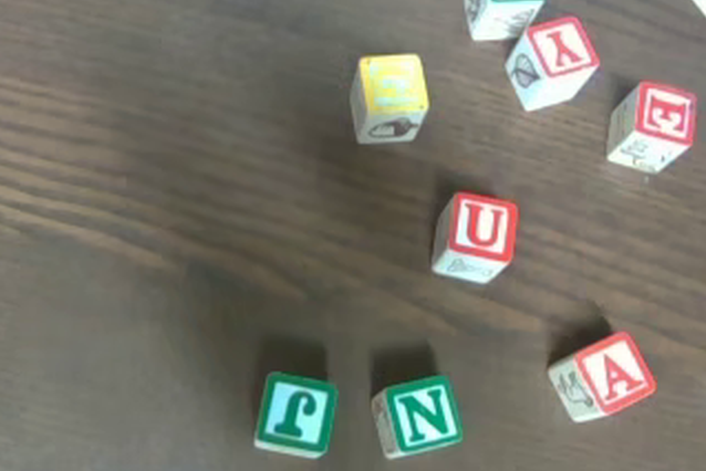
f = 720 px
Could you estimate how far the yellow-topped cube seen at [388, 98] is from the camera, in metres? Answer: 0.342 metres
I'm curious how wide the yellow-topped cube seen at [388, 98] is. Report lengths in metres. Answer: 0.036 metres
